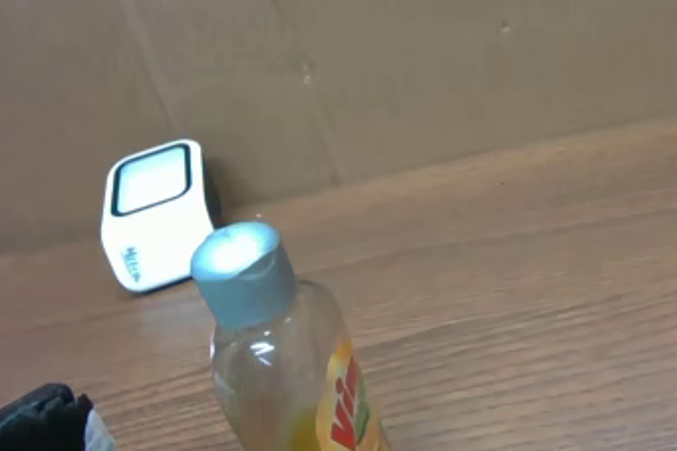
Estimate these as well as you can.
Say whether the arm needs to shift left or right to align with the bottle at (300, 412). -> left
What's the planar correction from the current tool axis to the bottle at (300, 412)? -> 0.044 m to the left, 0.092 m down
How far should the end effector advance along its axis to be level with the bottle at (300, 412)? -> 0.097 m
